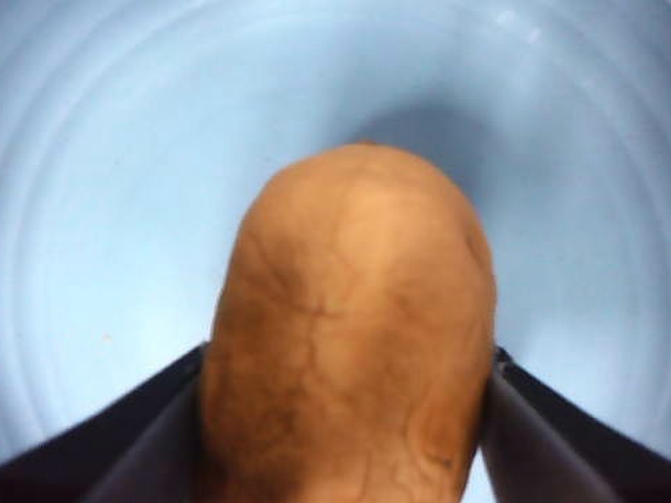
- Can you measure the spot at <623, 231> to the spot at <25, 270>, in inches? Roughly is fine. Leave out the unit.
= 6
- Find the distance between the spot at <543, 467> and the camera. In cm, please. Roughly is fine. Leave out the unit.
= 10
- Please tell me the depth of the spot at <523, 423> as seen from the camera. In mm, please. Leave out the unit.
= 102
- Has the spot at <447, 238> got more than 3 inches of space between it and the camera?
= Yes
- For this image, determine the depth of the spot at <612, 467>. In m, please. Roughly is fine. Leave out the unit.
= 0.08
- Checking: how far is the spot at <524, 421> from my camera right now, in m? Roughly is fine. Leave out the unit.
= 0.10
